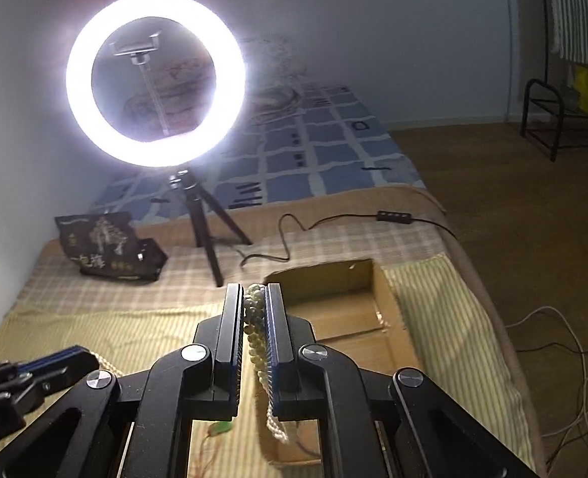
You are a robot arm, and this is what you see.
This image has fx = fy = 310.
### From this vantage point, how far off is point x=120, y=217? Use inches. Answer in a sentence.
The camera sees point x=120, y=217 at a depth of 19.0 inches.

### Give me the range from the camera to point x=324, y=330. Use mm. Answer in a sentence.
From the viewpoint of this photo, point x=324, y=330 is 418 millimetres away.

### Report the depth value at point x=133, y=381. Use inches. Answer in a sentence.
Relative to the camera, point x=133, y=381 sits at a depth of 2.8 inches.

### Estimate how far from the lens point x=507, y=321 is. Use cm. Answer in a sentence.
The depth of point x=507, y=321 is 70.5 centimetres.

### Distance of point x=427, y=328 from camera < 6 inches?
no

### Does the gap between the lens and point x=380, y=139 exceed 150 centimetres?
no

